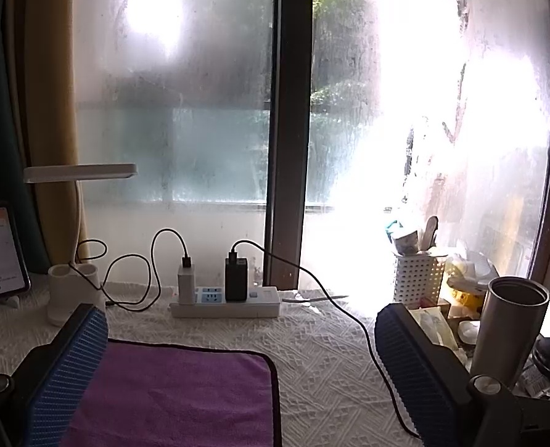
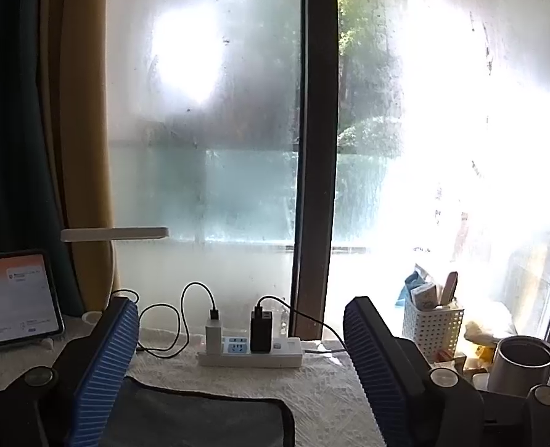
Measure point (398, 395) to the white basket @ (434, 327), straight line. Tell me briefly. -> Best guess: 623 mm.
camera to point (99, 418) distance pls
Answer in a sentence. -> That's 77 mm.
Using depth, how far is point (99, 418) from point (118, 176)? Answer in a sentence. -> I get 804 mm.
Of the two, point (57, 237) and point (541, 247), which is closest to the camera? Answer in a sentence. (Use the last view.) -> It looks like point (57, 237) is nearer.
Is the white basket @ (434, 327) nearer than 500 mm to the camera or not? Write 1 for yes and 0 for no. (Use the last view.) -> 0
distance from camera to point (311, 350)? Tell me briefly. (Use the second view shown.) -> Somewhere near 719 mm.
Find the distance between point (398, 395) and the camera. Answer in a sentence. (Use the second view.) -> It's about 78 mm away.
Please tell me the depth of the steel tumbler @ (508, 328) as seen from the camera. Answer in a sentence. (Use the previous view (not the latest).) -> It's roughly 381 mm from the lens.
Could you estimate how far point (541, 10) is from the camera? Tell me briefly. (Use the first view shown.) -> Around 757 mm.
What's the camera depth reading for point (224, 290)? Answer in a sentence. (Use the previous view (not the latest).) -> I'd estimate 678 mm.
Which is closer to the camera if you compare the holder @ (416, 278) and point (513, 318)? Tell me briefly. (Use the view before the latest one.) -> Closer: point (513, 318)
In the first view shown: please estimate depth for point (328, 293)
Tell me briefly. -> Estimated at 732 mm.
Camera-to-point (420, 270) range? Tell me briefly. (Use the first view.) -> Roughly 629 mm from the viewpoint.
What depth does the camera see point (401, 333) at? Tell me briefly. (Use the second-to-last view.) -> Maybe 100 mm.
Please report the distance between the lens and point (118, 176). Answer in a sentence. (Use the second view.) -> That's 802 mm.
